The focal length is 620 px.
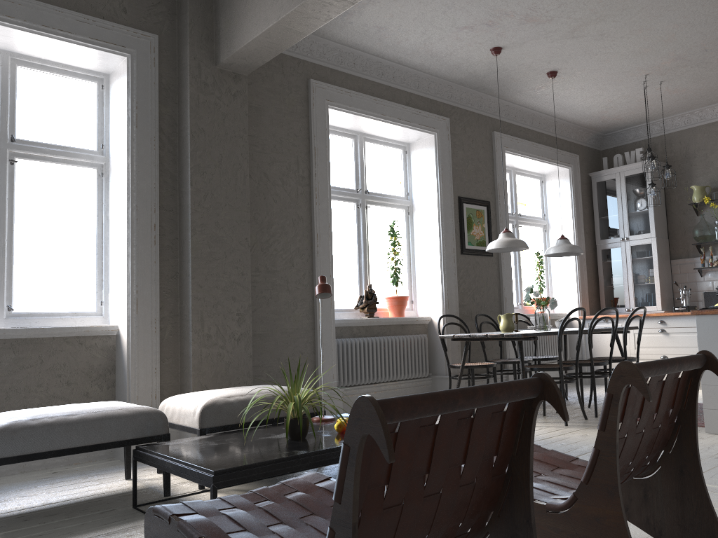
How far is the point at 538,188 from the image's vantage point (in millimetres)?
8308

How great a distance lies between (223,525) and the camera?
5.00 feet

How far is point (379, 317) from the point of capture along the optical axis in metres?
6.15

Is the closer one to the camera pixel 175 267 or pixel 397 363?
pixel 175 267

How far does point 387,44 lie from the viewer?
5.48 metres

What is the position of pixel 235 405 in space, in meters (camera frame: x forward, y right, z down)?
(3.46, -0.83, 0.76)

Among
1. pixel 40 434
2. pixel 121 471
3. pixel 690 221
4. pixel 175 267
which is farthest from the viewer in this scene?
pixel 690 221

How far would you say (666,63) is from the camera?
613 centimetres

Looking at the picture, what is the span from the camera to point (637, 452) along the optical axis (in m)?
1.82

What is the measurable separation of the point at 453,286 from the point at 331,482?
4588 mm

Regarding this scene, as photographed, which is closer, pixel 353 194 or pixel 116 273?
pixel 116 273

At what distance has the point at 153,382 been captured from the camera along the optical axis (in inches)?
166

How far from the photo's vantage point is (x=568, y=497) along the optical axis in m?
1.75

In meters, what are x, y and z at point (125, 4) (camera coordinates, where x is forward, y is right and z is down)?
(4.37, -1.83, -1.86)

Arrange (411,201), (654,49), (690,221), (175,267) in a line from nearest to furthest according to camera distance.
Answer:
(175,267) → (654,49) → (411,201) → (690,221)

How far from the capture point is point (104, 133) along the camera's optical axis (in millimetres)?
4555

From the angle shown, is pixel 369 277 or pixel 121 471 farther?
pixel 369 277

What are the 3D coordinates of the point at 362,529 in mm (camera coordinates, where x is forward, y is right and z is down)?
(1112, -41, 467)

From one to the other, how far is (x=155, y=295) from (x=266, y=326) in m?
0.92

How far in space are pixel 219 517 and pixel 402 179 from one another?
5.33 m

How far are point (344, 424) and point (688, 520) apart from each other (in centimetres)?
167

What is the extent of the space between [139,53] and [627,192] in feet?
19.7

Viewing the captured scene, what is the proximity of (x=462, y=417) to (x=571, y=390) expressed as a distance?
20.8ft
